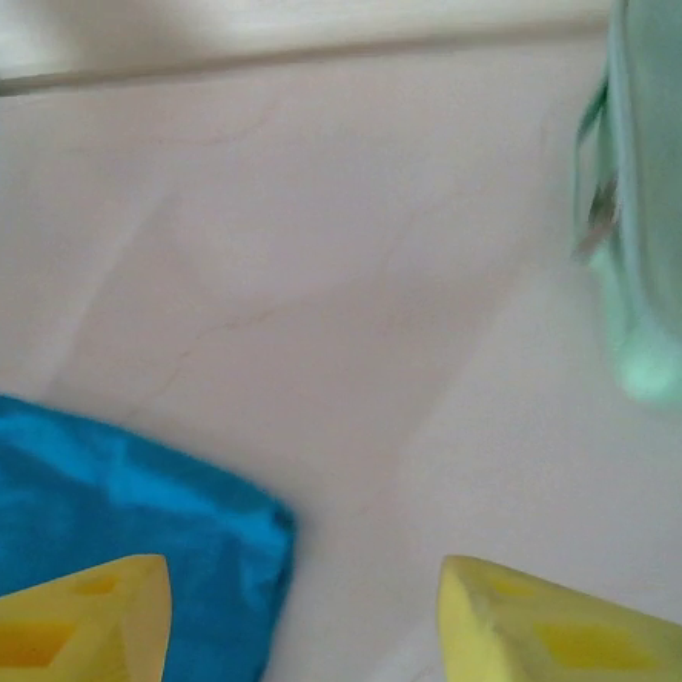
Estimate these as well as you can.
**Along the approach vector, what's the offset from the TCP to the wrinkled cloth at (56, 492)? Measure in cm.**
The wrinkled cloth at (56, 492): 27.4 cm.

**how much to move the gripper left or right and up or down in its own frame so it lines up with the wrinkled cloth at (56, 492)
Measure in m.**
Move the gripper 0.176 m to the left and 0.200 m down.

